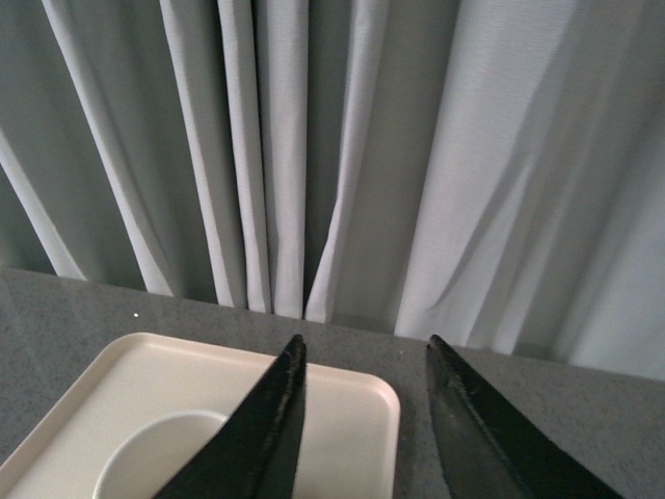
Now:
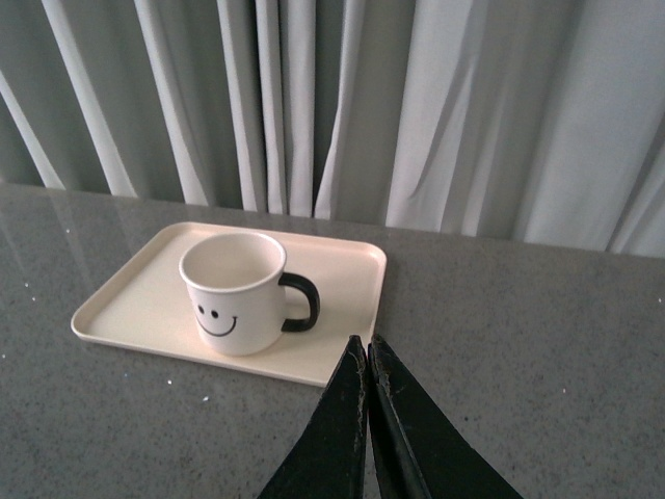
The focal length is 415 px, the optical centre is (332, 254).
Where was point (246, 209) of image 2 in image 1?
[221, 304]
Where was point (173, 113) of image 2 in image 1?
[122, 194]
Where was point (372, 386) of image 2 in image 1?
on the gripper
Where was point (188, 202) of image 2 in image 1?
[150, 290]
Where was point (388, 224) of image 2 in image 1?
[398, 332]
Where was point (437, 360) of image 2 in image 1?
out of view
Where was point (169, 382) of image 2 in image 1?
out of view
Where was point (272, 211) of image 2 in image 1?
[253, 308]
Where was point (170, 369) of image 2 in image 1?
out of view
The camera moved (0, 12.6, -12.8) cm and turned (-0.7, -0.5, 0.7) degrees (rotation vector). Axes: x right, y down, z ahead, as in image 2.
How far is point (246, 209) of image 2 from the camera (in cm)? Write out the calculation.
Same point in image 1: (221, 304)
Lens distortion: small
Corrected for the turn = (221, 304) rotated by (0.7, 0.5, -0.7) degrees = (226, 300)
Disparity in y = 300 − 209 = 91 px
Pixels from centre = 300 − 254 = 46 px
Depth = (focal length × move down − pixels from centre × move ahead) ÷ disparity = (415 × 12.6 − 46 × (-12.8)) ÷ 91 = (5229 − (-588.8)) ÷ 91 = 5817.8 ÷ 91 = 63.9 cm
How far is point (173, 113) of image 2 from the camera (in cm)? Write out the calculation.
Same point in image 1: (122, 194)
Lens distortion: small
Corrected for the turn = (122, 194) rotated by (0.7, 0.5, -0.7) degrees = (125, 192)
Disparity in y = 192 − 113 = 79 px
Pixels from centre = 192 − 254 = -62 px
Depth = (focal length × move down − pixels from centre × move ahead) ÷ disparity = (415 × 12.6 − (-62) × (-12.8)) ÷ 79 = (5229 − 793.6) ÷ 79 = 4435.4 ÷ 79 = 56.1 cm
